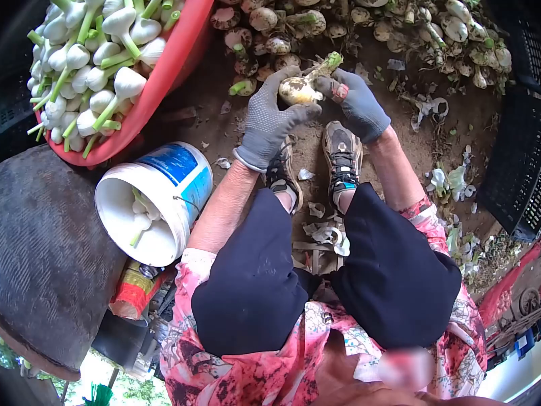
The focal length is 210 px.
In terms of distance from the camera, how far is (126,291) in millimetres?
507

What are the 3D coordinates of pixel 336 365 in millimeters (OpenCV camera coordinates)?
(68, 165, 157)

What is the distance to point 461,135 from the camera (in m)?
0.382

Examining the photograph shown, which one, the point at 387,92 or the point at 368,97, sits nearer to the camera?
the point at 368,97

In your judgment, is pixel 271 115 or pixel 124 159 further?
pixel 124 159

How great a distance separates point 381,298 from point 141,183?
41.6 cm

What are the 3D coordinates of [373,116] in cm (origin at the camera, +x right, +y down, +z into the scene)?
(13.7, -11.8, 23.7)

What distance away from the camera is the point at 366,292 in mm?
171

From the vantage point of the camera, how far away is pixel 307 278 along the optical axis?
1.560 feet

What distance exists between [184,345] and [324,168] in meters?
0.490

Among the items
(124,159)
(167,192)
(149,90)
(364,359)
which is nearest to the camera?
(364,359)

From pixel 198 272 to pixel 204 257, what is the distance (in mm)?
51

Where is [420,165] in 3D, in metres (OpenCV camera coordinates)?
(0.421, -0.111, 0.467)

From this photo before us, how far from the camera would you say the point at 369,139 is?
0.862ft

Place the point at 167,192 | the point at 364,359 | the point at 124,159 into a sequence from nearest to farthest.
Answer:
the point at 364,359 < the point at 167,192 < the point at 124,159

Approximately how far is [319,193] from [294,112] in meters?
0.349

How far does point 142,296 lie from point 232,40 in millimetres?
738

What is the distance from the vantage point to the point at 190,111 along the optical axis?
1.555 ft

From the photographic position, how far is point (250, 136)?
0.264 metres

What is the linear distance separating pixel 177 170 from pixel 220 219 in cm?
21.5

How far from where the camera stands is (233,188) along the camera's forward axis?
296mm

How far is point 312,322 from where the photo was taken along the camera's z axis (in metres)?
0.195

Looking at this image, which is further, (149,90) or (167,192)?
(167,192)
